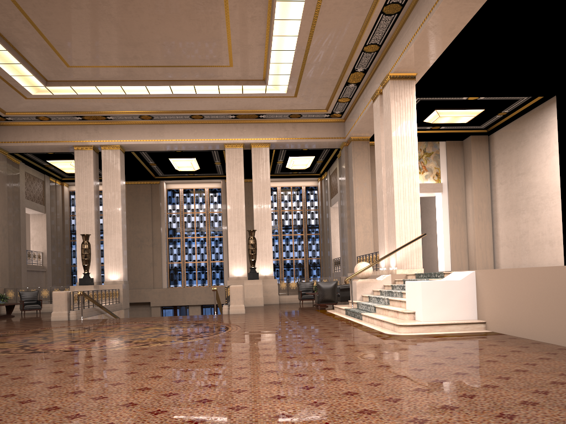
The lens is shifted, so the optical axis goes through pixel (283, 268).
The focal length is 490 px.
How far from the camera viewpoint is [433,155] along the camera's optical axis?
19809 mm

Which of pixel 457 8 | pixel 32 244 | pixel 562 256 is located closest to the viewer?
pixel 457 8

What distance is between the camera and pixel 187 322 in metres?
11.4

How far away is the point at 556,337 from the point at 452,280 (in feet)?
7.32

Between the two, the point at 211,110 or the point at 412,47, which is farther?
the point at 211,110

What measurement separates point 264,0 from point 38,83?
8.19 meters

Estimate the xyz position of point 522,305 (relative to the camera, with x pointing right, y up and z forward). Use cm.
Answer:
(330, -51, 672)

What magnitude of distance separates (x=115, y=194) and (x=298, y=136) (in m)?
7.47

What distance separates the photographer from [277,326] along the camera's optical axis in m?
9.70

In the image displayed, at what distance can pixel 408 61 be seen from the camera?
40.4 ft

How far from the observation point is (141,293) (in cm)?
2504

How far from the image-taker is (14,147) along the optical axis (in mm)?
18628

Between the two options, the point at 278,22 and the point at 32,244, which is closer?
the point at 278,22

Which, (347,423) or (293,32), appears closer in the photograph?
(347,423)

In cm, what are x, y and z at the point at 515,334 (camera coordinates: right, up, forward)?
(330, -94, 690)

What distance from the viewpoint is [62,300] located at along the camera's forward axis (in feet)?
44.0

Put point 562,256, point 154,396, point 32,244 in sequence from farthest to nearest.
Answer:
point 32,244 > point 562,256 > point 154,396

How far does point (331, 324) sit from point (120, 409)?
6470 mm

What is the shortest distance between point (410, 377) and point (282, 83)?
13.5 m

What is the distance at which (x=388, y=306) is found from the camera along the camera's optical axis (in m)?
10.1

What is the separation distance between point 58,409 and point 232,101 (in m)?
15.3

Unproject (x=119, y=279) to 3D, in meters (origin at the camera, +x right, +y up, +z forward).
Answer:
(-6.30, -0.45, 18.73)

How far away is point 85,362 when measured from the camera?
580 cm
